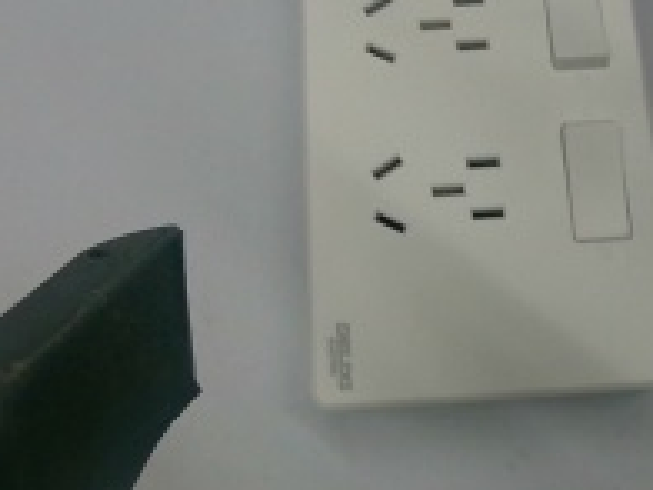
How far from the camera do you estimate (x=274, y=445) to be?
191mm

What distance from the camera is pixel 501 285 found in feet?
0.541

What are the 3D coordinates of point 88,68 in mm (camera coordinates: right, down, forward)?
(-69, -52, 223)

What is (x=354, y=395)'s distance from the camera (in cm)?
16.6

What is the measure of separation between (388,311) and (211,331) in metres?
0.055

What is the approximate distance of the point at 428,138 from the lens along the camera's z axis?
17.5 cm

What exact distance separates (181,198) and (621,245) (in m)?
0.119

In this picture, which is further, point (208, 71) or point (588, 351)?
point (208, 71)

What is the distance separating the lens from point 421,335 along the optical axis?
166mm

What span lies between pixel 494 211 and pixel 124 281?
105mm

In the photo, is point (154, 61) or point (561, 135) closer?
point (561, 135)

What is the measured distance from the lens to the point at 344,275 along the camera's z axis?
17.2 cm

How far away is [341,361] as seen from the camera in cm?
16.8

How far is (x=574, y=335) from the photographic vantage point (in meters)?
0.160

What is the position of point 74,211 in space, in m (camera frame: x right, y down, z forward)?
(-0.069, -0.010, 0.214)

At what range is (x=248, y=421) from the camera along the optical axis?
0.194m

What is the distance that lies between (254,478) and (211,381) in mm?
27

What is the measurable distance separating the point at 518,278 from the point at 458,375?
0.026 meters

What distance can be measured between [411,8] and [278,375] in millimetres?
101

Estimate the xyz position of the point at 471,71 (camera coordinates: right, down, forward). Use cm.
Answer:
(3.6, -4.3, 17.7)

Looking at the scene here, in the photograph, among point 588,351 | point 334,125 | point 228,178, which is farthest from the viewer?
point 228,178

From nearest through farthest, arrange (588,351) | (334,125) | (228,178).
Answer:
(588,351) → (334,125) → (228,178)

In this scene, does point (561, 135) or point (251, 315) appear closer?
point (561, 135)
